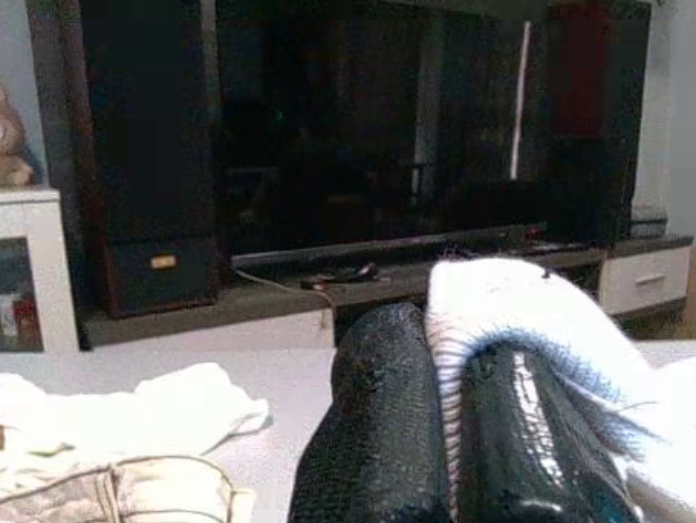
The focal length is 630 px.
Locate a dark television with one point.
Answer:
(378,121)

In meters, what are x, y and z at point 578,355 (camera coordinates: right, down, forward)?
(0.030, 0.012, 0.079)

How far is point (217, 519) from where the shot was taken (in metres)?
0.312

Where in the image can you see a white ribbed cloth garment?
(539, 329)

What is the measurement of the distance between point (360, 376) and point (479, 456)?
0.018m

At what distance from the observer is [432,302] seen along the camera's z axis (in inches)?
3.40

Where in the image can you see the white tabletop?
[294, 381]

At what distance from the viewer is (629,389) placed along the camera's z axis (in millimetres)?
81

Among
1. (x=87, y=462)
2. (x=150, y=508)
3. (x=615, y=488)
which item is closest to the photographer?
(x=615, y=488)

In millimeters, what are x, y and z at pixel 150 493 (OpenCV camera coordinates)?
(-97, 114, 308)

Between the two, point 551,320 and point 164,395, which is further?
point 164,395

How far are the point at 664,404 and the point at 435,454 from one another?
0.128 ft

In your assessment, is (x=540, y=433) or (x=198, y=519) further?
(x=198, y=519)

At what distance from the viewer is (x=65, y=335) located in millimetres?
1337

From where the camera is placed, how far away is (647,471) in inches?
3.16

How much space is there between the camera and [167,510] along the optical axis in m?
0.304

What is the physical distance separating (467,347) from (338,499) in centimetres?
2.6

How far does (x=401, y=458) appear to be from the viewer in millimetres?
62

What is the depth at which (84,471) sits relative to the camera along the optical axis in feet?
1.080

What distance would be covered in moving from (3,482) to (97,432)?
0.086m
